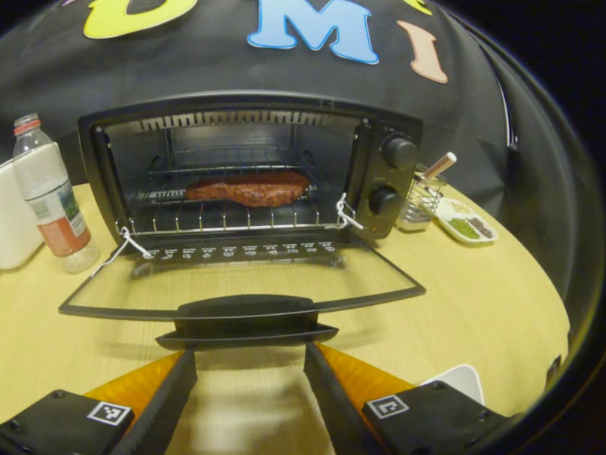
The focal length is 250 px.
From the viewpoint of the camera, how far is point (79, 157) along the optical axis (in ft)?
1.224

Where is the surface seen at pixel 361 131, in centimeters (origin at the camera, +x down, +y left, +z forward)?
(-11.1, -6.6, 22.8)

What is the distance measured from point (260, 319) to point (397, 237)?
0.296 meters

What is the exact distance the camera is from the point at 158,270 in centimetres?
23.5

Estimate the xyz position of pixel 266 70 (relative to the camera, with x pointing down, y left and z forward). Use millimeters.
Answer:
(-409, 53, 438)

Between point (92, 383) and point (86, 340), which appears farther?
point (86, 340)

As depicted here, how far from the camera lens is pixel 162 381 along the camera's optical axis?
7.8 cm

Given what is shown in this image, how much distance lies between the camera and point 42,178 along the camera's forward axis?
0.131 m

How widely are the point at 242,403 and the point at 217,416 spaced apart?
0.023 m

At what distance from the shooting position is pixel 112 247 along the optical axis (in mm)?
257

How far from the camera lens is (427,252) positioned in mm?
333

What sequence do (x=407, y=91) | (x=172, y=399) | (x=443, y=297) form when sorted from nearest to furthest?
(x=172, y=399), (x=443, y=297), (x=407, y=91)

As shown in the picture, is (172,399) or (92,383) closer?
(172,399)

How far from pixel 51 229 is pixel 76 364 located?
17.7cm

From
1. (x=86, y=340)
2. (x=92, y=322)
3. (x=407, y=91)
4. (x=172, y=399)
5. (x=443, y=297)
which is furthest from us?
(x=407, y=91)

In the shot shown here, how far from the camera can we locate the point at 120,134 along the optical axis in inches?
6.62

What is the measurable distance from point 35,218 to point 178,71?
44.8cm

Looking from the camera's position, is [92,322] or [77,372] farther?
[92,322]

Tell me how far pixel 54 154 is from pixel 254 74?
1.474ft

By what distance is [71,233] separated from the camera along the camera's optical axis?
18.4 centimetres

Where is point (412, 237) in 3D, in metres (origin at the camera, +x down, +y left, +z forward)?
(0.015, -0.179, 0.363)

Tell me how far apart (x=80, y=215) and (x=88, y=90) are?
0.410m

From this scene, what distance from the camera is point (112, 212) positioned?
201mm
